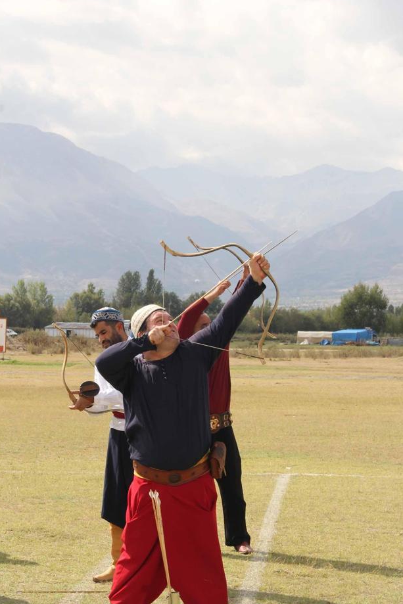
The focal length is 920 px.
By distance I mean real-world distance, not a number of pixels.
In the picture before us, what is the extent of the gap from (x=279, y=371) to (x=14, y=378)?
15774 mm

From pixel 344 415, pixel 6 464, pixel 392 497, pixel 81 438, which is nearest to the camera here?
pixel 392 497

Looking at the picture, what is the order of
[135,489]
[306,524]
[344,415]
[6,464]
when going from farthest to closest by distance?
1. [344,415]
2. [6,464]
3. [306,524]
4. [135,489]

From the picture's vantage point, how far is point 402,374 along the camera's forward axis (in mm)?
46989

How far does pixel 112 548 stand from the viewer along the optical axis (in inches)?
270

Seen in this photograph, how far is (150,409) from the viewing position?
5273 mm

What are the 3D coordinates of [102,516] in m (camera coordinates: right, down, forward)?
(-0.72, 1.56, 6.64)

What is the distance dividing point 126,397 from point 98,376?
1321 mm

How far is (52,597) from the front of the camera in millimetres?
6299

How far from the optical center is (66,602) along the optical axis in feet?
20.2

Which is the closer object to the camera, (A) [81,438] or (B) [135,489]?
(B) [135,489]

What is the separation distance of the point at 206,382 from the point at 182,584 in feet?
3.85

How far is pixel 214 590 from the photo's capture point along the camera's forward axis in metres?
5.13

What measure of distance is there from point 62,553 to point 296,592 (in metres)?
2.16

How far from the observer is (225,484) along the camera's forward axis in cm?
751

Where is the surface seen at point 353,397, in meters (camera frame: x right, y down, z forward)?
(4.96, 3.12, 30.02)

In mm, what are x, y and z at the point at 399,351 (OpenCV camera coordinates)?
(15815, 3950, 73542)

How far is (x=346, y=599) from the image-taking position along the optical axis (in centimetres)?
638

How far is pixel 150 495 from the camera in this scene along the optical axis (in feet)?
16.9

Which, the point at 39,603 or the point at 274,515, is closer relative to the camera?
the point at 39,603

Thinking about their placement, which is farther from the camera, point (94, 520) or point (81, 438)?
point (81, 438)

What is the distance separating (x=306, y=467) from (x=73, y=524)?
556 centimetres

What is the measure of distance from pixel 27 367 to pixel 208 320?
142 ft
